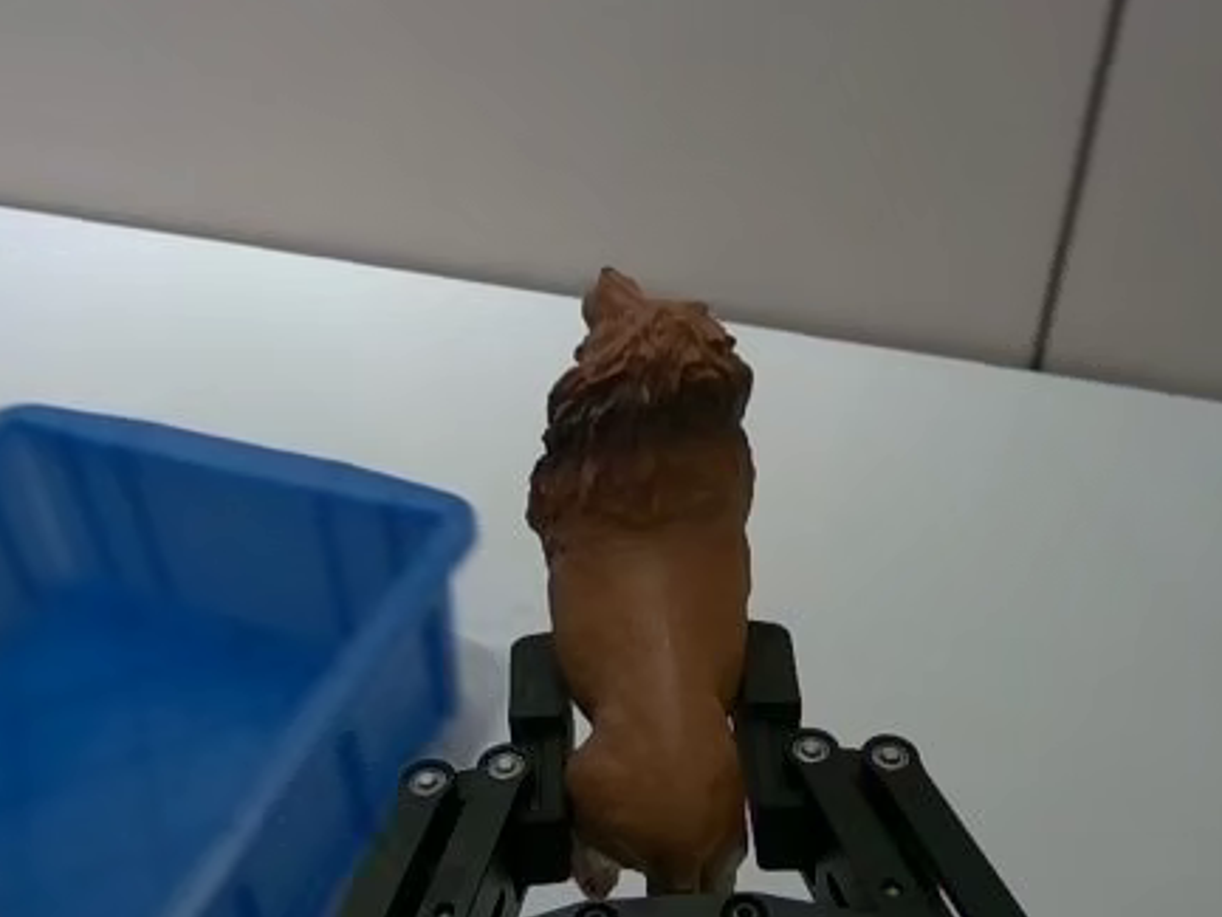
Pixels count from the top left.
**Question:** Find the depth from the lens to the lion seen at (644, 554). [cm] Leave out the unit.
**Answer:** 16

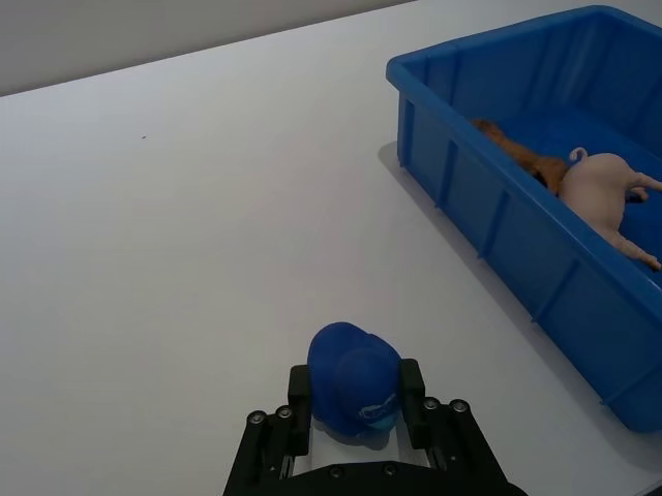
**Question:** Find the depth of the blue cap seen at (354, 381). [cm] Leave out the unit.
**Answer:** 15

